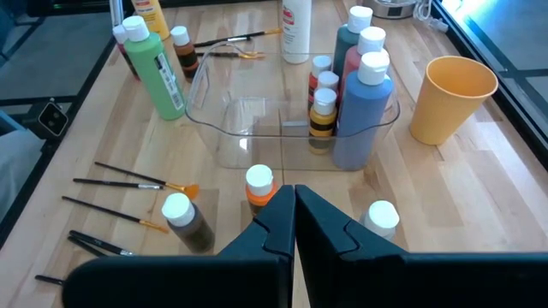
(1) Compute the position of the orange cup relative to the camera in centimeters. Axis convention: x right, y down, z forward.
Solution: 25.7, -9.7, 37.3
